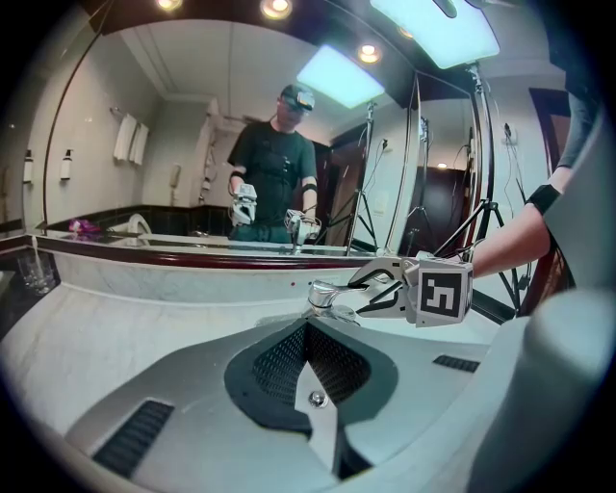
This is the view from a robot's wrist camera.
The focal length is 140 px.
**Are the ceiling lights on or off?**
Switched on

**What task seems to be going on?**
A person is using a hand-held gripper to reach for or operate a bathroom faucet.

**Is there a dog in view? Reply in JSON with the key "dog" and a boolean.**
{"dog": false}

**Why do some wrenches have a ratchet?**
A ratchet lets you keep turning a fastener without lifting and resetting the wrench after each stroke.

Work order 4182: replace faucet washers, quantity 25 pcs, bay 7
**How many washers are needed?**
25 pcs

**Work out how far the spot at (356, 157) is from the faucet near (326, 294). Give it in centimetres.**
177.9 cm

